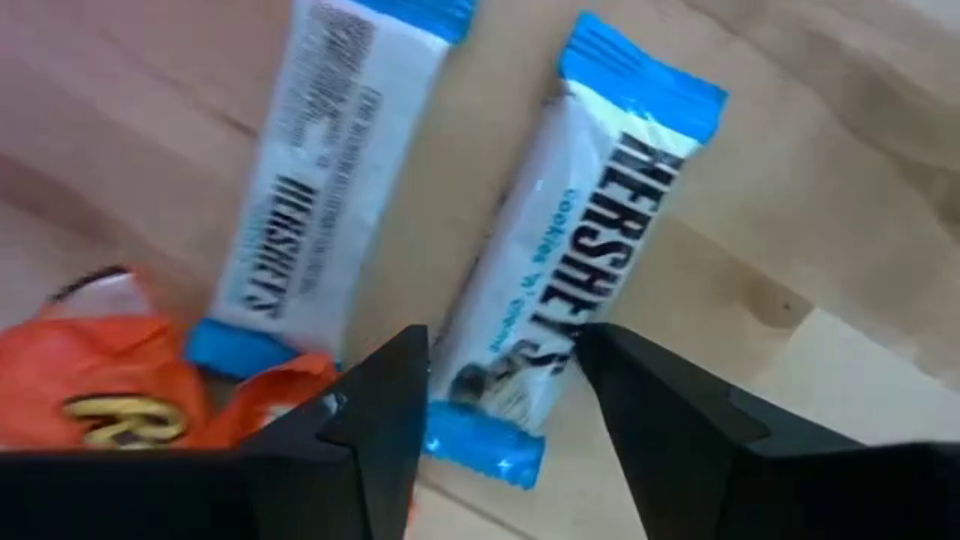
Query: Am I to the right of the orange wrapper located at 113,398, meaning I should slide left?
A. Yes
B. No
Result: A
